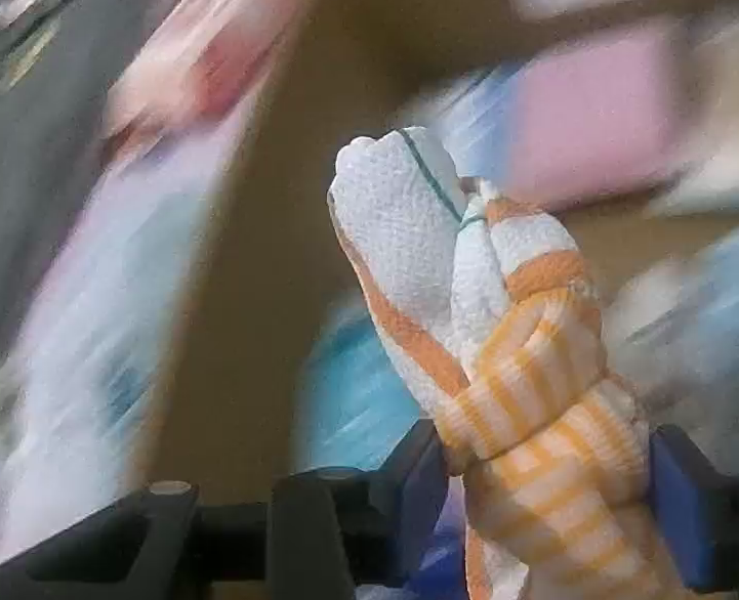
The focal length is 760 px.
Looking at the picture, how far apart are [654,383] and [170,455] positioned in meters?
0.162

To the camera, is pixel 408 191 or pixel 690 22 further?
pixel 690 22

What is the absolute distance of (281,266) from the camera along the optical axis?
317mm

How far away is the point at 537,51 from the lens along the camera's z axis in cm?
39.1

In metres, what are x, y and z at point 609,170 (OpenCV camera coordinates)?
(0.101, -0.056, 0.312)

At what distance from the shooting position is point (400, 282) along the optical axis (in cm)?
14.3

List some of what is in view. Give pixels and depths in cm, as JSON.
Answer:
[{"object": "knotted cloth", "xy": [515, 375], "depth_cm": 12.2}]

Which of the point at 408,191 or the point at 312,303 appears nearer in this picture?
the point at 408,191

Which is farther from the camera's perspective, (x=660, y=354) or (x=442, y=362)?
(x=660, y=354)

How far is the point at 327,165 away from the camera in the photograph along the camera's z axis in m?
0.353

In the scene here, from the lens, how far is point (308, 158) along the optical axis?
0.345 m

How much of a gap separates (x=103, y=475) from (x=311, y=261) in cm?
12.6

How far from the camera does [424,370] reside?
0.136m

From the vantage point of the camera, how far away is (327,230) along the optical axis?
0.345 metres

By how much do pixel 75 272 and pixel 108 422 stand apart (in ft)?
1.068

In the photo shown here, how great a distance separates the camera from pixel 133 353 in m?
0.309

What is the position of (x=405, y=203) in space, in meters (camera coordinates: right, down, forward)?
(0.007, -0.018, 0.145)

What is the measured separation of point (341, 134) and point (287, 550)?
0.306 meters
